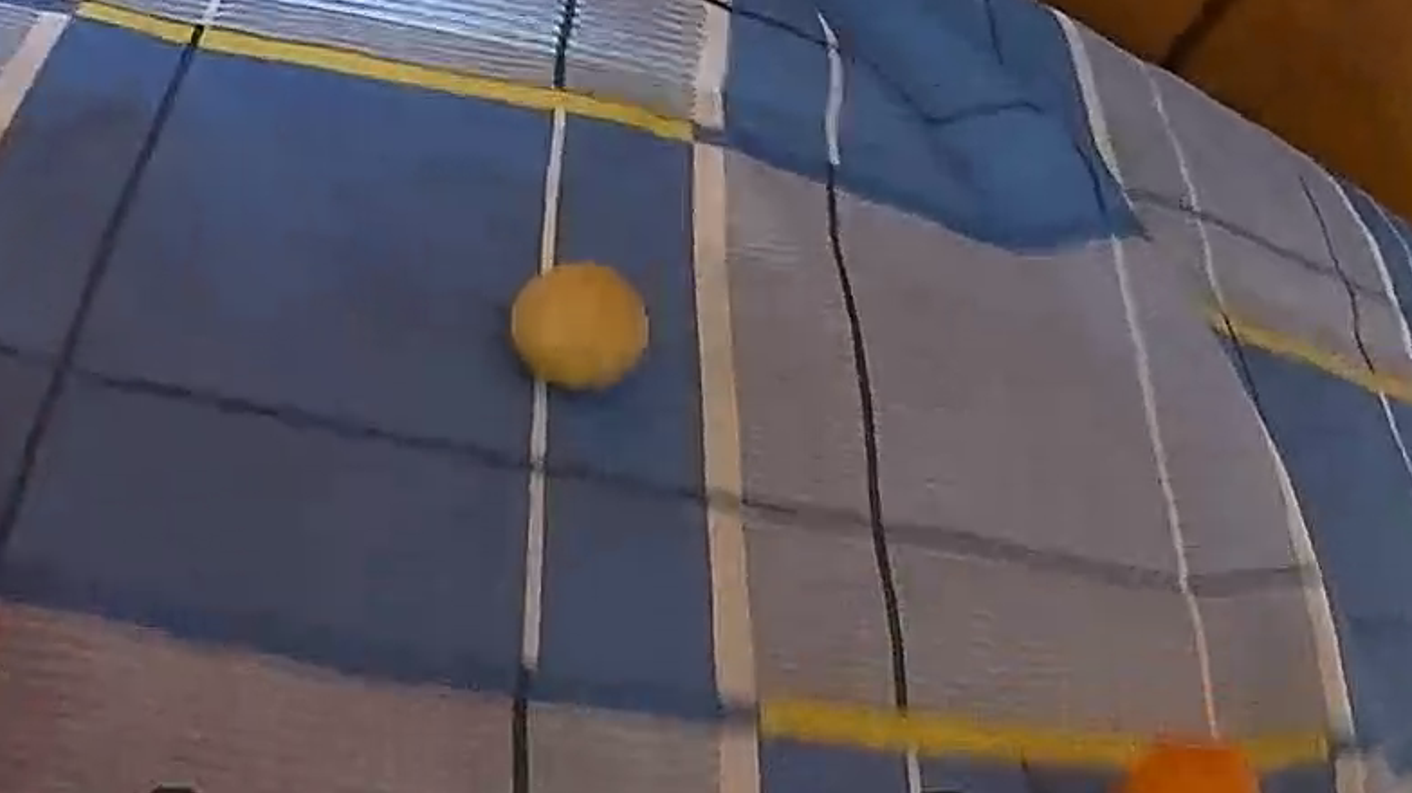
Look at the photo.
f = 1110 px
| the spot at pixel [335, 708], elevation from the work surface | 0.0 cm |
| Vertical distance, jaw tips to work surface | 4.8 cm |
